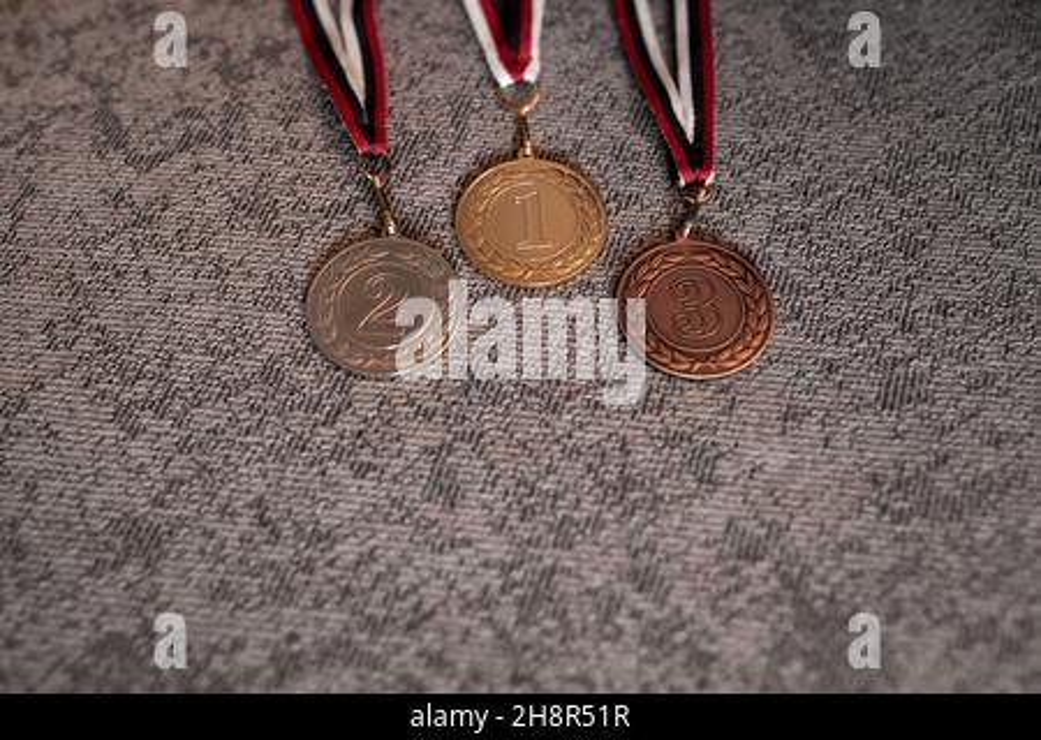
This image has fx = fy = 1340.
Q: Compute the depth of the bronze medal at 699,308 in camera coordinates. In centimetres, please. Tell me briefly.
A: It's about 42.4 centimetres away.
Q: depth of the medal rim at 672,345
In centimetres, please. Tell me briefly.
A: About 41.8 centimetres.
Q: Tell me if the gold medal at 530,213 is beyond 90 centimetres from the camera. Reply YES or NO.
A: NO.
Q: Need depth of the spot at pixel 847,604 from the camera. In centimetres, please. Tell me briefly.
A: Depth: 39.7 centimetres.
Q: Q: distance between the gold medal at 530,213 and the medal rim at 672,345? In centimetres, please. Tell me briefly.
A: Approximately 6.5 centimetres.
